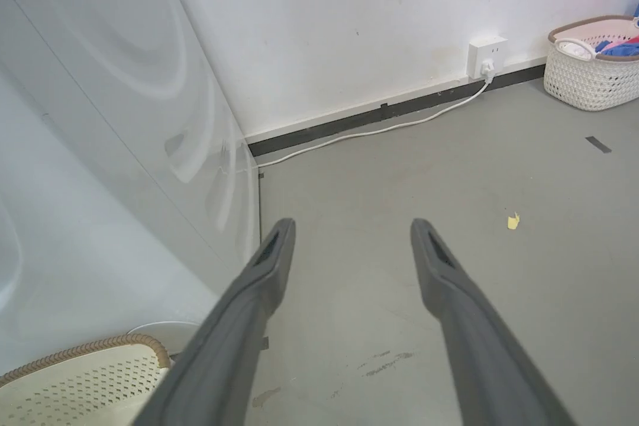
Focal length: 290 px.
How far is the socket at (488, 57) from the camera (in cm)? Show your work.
Real size ≈ 10.2 cm
Edge pixels: (468, 56), (504, 58)
Apparent size = √((504 − 468)² + (58 − 56)²) = 36 px
Depth = focal length × real size / apparent size = 290 × 10.2 / 36 = 82.2 cm
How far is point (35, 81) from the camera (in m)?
0.180
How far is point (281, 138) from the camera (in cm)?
80.7
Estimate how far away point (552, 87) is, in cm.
79.3
